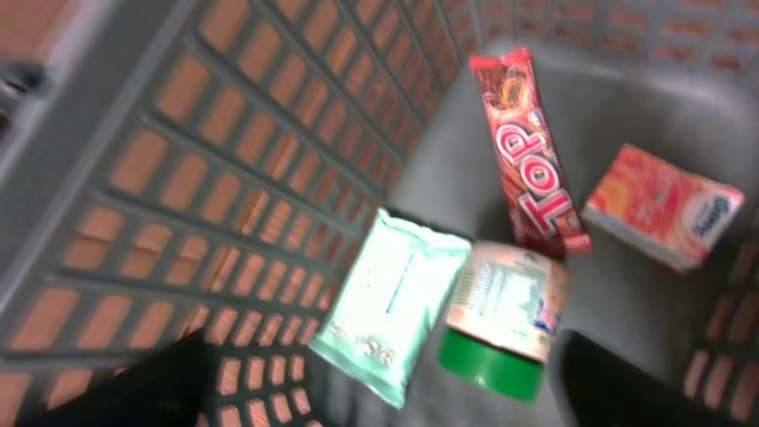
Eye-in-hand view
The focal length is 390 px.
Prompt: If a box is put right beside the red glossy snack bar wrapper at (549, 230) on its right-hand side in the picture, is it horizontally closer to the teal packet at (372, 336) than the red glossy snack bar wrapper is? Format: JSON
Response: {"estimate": "no"}

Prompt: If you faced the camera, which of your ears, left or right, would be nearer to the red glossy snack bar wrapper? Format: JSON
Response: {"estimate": "left"}

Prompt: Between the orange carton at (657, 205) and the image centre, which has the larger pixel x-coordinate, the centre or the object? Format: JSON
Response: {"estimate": "the object"}

